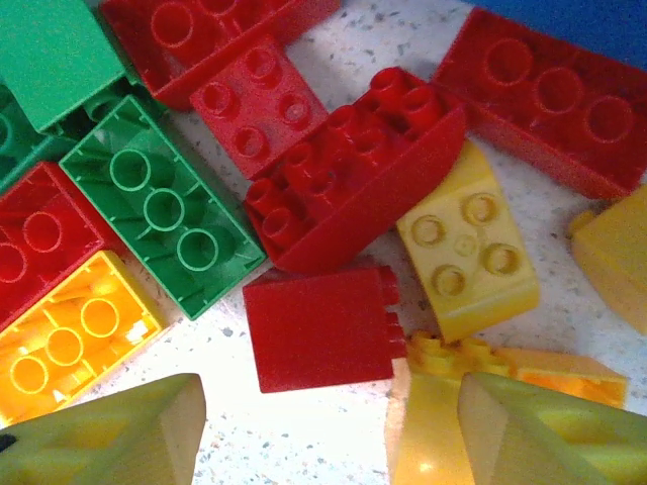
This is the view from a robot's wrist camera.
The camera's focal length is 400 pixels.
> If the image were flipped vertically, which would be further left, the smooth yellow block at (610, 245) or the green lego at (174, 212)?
the green lego
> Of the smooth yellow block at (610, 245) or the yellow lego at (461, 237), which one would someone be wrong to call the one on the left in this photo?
the smooth yellow block
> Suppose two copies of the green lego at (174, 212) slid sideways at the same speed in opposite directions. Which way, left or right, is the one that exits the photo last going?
right
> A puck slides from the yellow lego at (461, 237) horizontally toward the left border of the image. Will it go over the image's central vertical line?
yes
